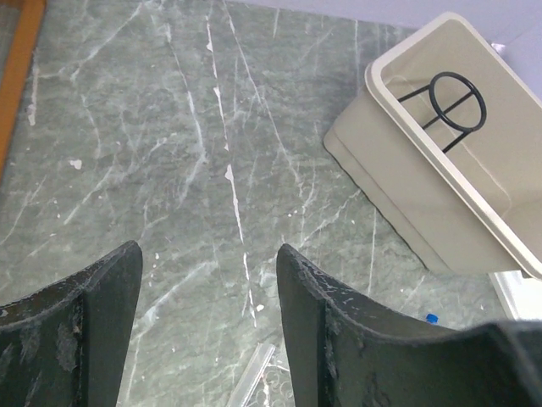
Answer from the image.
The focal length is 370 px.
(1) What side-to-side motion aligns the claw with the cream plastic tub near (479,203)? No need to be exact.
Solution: 26 centimetres right.
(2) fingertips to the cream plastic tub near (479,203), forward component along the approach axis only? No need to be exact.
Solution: Something like 15 centimetres.
